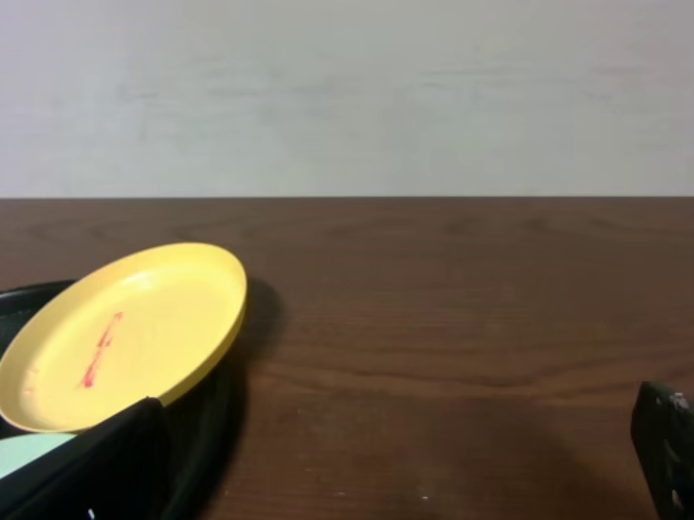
Seen from the camera, the spot at [221, 165] lies at a depth of 64.8 cm.
Seen from the camera, the spot at [563, 155] lies at a depth of 55.4 cm.
Seen from the camera, the spot at [12, 159] lies at a depth of 70.4 cm.
Seen from the camera, the spot at [139, 26] lies at a depth of 57.7 cm.
Seen from the camera, the spot at [315, 366] lies at a depth of 35.9 cm.
